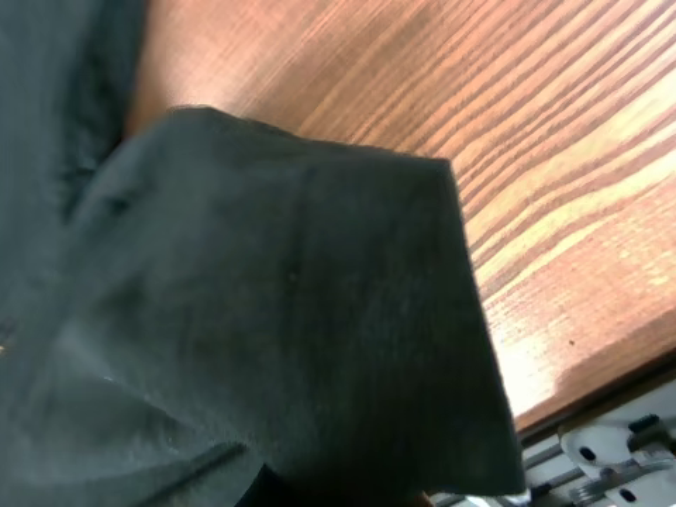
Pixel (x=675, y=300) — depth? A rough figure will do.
24 centimetres
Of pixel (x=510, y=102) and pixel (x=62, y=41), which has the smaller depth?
pixel (x=510, y=102)
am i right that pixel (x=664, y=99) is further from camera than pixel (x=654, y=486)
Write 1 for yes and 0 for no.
0
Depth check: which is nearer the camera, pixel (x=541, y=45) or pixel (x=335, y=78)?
pixel (x=541, y=45)
